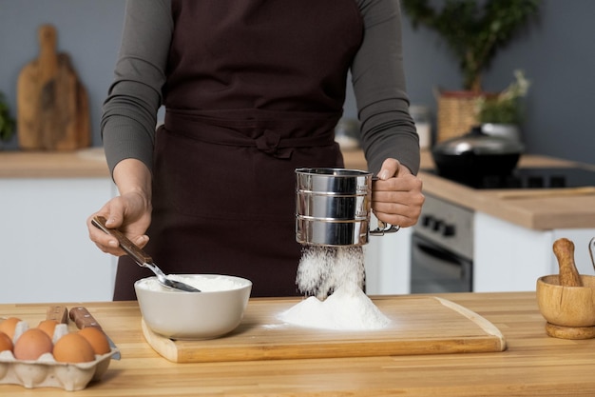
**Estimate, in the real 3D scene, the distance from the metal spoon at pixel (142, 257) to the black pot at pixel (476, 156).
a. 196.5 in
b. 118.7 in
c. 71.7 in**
c. 71.7 in

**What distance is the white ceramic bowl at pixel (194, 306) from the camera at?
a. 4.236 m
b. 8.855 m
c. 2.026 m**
c. 2.026 m

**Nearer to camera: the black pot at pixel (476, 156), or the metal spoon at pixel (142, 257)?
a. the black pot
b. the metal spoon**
b. the metal spoon

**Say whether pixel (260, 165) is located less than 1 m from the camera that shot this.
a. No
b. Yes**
a. No

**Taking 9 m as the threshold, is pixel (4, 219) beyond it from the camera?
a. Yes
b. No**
b. No

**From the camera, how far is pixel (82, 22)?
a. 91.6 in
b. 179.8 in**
b. 179.8 in

